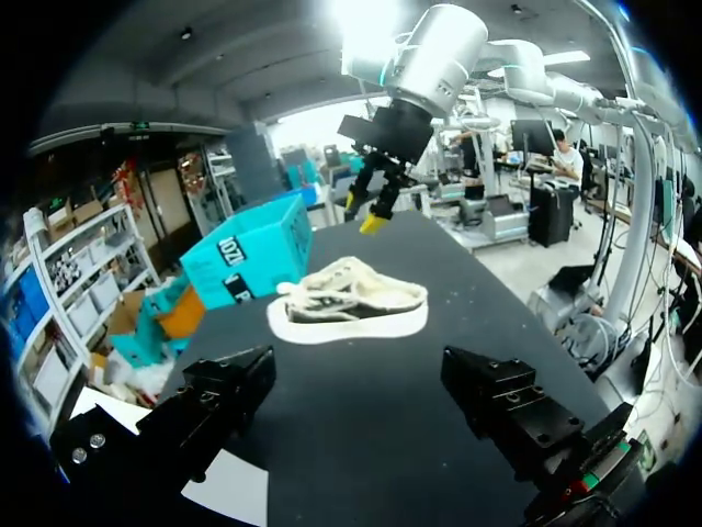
(1) How far away from the viewer does the sneaker at (347, 301) sit? In inches, please. Digits only.
Solution: 12.1
(2) Does the width of the sneaker at (347, 301) exceed 3 inches? Yes or no?
Solution: Yes
